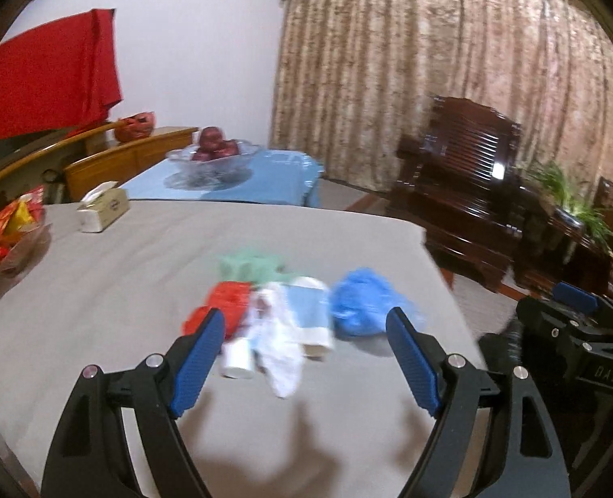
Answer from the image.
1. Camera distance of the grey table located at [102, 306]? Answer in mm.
about 247 millimetres
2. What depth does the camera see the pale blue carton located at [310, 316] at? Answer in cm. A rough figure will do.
about 24 centimetres
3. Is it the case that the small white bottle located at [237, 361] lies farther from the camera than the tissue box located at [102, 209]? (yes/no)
no
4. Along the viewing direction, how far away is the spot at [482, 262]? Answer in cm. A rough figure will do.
about 108 centimetres
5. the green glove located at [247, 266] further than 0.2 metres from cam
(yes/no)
yes
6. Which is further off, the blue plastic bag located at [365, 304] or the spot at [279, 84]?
the spot at [279, 84]
